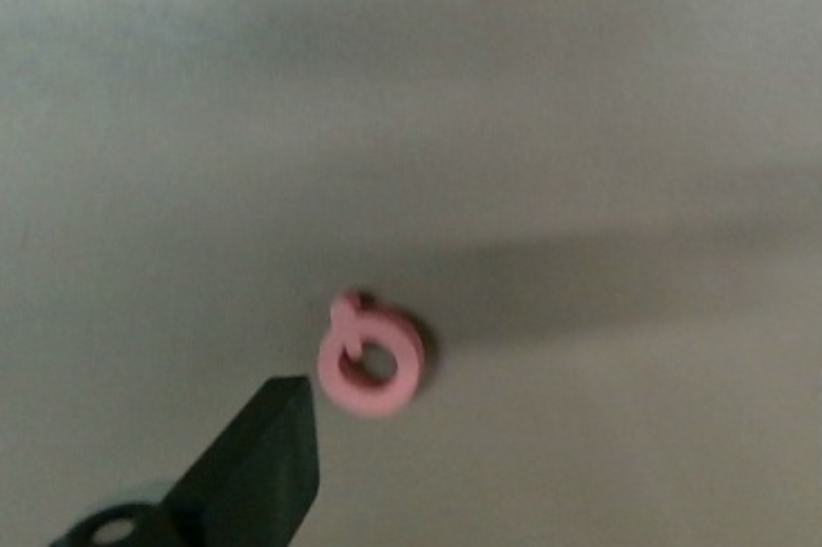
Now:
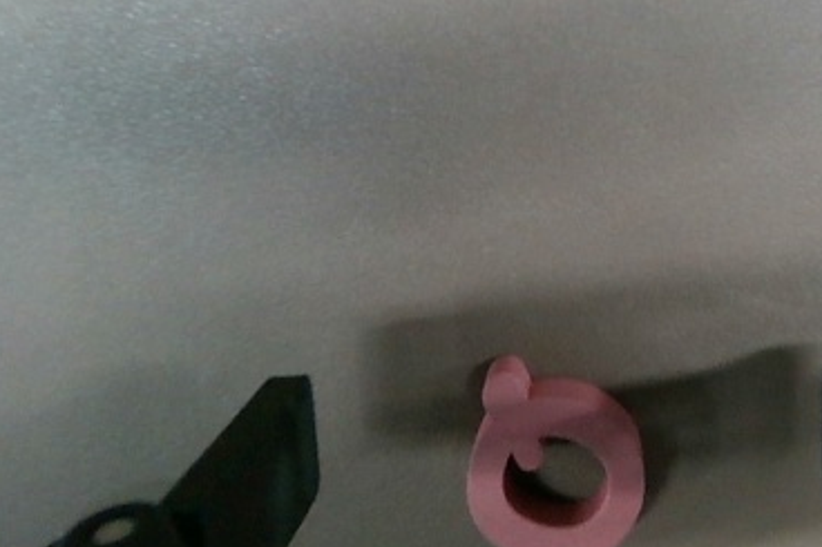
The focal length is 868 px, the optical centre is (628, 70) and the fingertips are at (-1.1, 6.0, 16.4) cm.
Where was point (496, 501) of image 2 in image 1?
[334, 374]
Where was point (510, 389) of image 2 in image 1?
[345, 310]
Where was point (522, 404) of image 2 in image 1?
[351, 319]
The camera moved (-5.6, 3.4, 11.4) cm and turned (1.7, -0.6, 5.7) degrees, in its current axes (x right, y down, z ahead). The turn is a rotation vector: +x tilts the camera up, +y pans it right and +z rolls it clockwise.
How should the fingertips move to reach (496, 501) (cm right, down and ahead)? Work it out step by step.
Match in image 1: (334, 374)
Lens distortion: small
Corrected for the turn = (334, 374) rotated by (-1.7, 0.6, -5.7) degrees = (374, 430)
Shift in x = 374 - 496 = -122 px
Pixels from centre = 374 - 628 = -254 px
Depth = (focal length · move right - pixels from centre · move ahead) / shift = (868 · (-5.6) - (-254) · 11.4) / (-122) = (-4860.8 - (-2895.6)) / (-122) = -1965.2 / (-122) = 16.1 cm
Right of the camera = (x - centre x) · depth / focal length = (496 - 628) · 16.1 / 868 = -2.4 cm
Down from the camera = (y - centre y) · depth / focal length = (501 - 70) · 16.1 / 868 = 8.0 cm
Offset = (right, down, depth) - fingertips = (-2.4, 8.0, 16.1) - (-1.1, 6.0, 16.4) = (-1.3, 2.0, -0.3) cm
Would the fingertips close on that exact spot? no
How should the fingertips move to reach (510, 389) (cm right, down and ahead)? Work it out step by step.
Match in image 1: (345, 310)
Lens distortion: small
Corrected for the turn = (345, 310) rotated by (-1.7, 0.6, -5.7) degrees = (379, 364)
Shift in x = 379 - 510 = -131 px
Pixels from centre = 379 - 628 = -249 px
Depth = (focal length · move right - pixels from centre · move ahead) / shift = (868 · (-5.6) - (-249) · 11.4) / (-131) = (-4860.8 - (-2838.6)) / (-131) = -2022.2 / (-131) = 15.4 cm
Right of the camera = (x - centre x) · depth / focal length = (510 - 628) · 15.4 / 868 = -2.1 cm
Down from the camera = (y - centre y) · depth / focal length = (389 - 70) · 15.4 / 868 = 5.7 cm
Offset = (right, down, depth) - fingertips = (-2.1, 5.7, 15.4) - (-1.1, 6.0, 16.4) = (-1.0, -0.3, -1.0) cm
Would the fingertips close on that exact spot? yes
